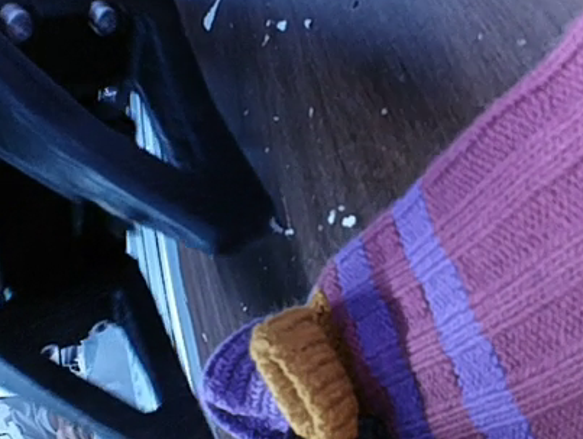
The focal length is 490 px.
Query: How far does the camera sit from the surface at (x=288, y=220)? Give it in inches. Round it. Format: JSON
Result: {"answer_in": 5}
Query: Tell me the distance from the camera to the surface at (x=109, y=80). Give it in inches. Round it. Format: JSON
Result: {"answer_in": 4}
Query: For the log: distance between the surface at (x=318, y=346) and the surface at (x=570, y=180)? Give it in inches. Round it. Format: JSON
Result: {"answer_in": 2}
